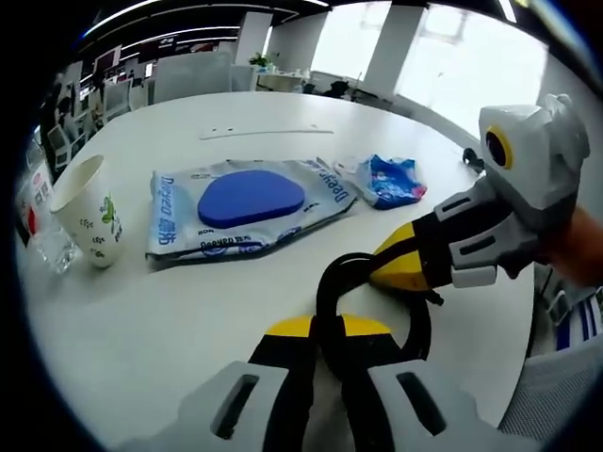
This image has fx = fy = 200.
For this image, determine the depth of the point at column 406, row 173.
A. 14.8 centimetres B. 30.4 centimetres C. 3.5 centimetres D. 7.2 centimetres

B

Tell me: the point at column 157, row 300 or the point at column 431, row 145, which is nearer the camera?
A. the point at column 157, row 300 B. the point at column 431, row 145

A

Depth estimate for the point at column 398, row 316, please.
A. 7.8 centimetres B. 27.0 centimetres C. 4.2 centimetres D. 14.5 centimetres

D

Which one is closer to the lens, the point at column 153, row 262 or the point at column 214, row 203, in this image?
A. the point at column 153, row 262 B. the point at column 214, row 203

A

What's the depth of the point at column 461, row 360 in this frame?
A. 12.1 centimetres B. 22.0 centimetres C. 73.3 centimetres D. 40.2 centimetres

A

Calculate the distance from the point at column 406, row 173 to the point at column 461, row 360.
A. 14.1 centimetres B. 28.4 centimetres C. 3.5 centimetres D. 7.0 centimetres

B

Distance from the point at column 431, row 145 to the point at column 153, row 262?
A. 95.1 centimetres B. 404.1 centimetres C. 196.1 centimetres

A

